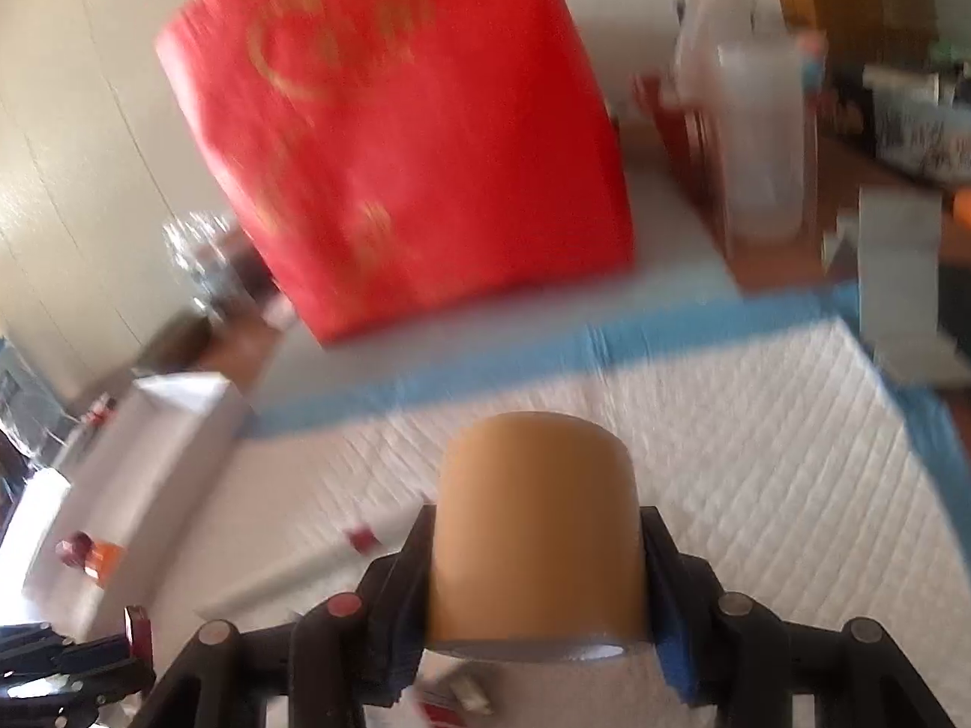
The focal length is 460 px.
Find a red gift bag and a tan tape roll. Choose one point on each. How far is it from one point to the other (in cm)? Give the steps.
Red gift bag: at (387, 88), depth ≈ 20.6 cm
Tan tape roll: at (537, 552), depth ≈ 8.1 cm
Gap across the image ≈ 21.5 cm
Depth gap = 20.6 − 8.1 = 12.5 cm
Total distance = √(gap across the image² + depth gap²) = √(21.5² + 12.5²) = 24.9 cm
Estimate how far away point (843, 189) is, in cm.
32.6
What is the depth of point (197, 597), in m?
0.207
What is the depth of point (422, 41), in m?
0.188
